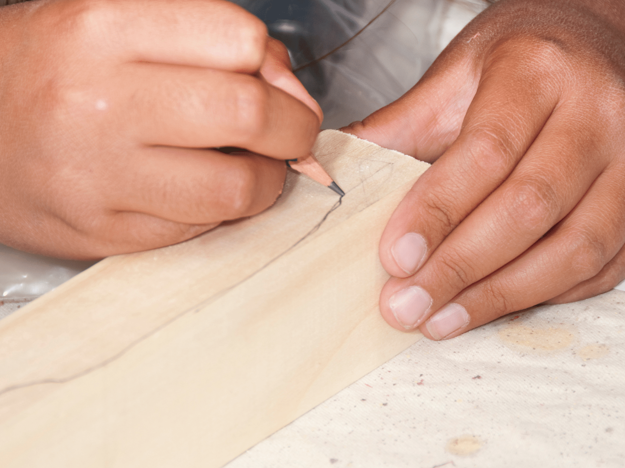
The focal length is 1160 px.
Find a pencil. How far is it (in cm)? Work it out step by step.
Position in the image: (315, 172)
Opposite edges: (287, 159), (344, 192)
Size in the image = sqrt((344 - 287)^2 + (192 - 159)^2) = 66 px
Real size: about 2.3 cm
Depth = focal length * real size / size in the image = 1160 * 2.3 / 66 = 40.4 cm
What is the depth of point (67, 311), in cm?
37.7
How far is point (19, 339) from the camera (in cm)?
36.7
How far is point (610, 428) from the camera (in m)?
0.412
